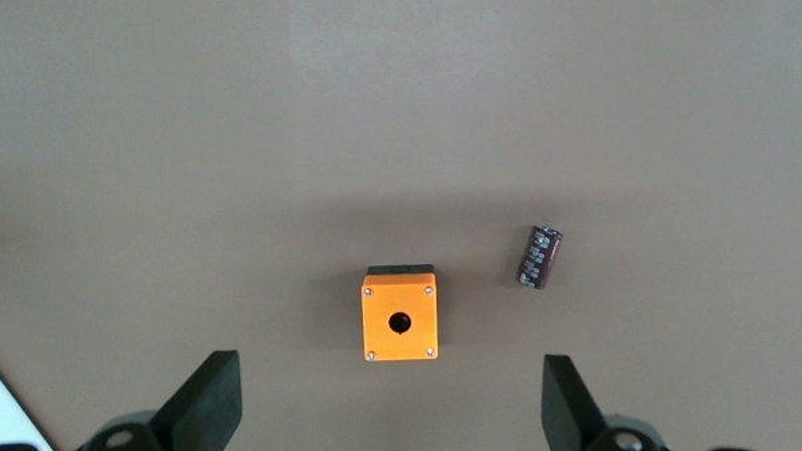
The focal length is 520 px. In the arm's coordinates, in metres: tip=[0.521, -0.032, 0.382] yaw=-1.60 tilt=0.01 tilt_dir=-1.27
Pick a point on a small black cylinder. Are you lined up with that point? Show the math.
Small black cylinder: pixel (539, 259)
Going straight down, the gripper lands at: (412, 195)
Gap right in the image ≈ 0.131 m
Gap up in the image ≈ -0.066 m
Image right, in the arm's axes = (cos(yaw), sin(yaw)) = (cos(-1.60), sin(-1.60)) = (-0.029, -1.000)
Image up, in the arm's axes = (-sin(yaw), cos(yaw)) = (1.000, -0.029)
Move = gap right * image right + gap up * image up = 0.131 * (-0.029, -1.000) + (-0.066) * (1.000, -0.029) = (-0.070, -0.129) m
Target = tip + move = (0.521, -0.032) + (-0.070, -0.129) = (0.451, -0.161) m
Distance to move = sqrt((-0.070)^2 + (-0.129)^2) = 0.147 m
Lined up (within 0.02 m)? 0.147 >= 0.02, so no
